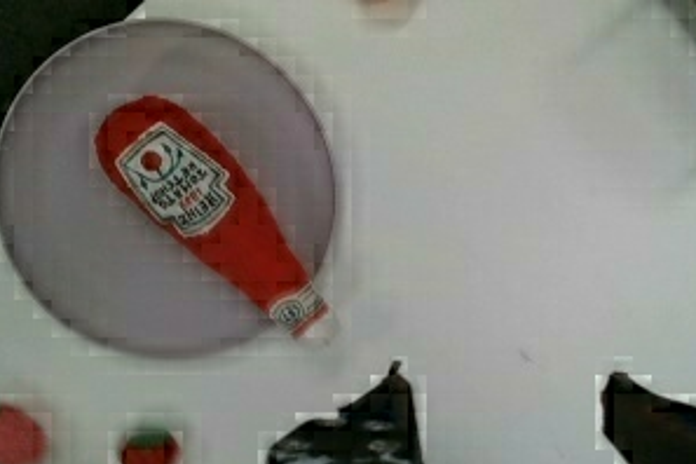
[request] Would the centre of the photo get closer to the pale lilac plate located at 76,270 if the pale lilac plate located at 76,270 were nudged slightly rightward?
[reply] yes
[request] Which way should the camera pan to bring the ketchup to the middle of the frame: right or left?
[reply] left
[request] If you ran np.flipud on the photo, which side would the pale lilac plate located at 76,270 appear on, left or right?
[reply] left
